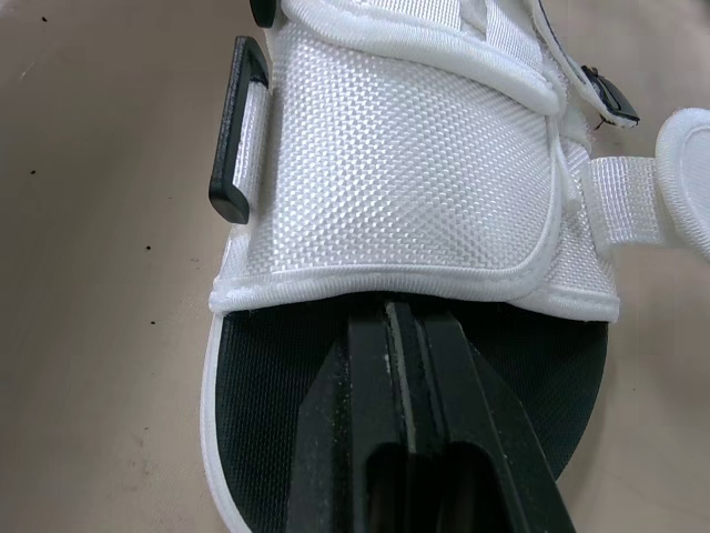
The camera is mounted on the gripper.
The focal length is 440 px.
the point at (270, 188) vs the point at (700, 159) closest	the point at (270, 188)
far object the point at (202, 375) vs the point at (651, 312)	the point at (651, 312)
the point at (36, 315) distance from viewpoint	11 cm
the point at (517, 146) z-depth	10 cm
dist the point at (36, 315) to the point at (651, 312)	19 cm
